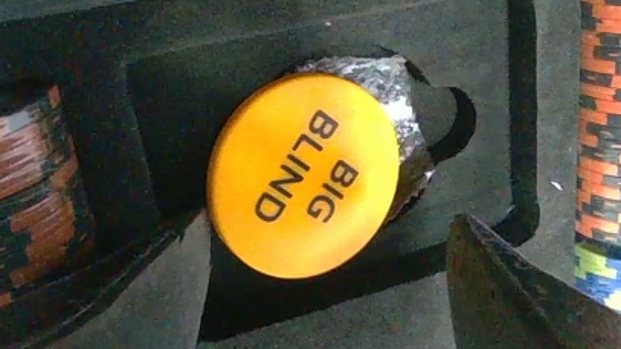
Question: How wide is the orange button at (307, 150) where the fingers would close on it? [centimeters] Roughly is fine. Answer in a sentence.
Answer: The orange button at (307, 150) measures 5 cm across.

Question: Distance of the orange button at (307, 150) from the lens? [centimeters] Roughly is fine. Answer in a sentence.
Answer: The camera sees the orange button at (307, 150) at a depth of 14 cm.

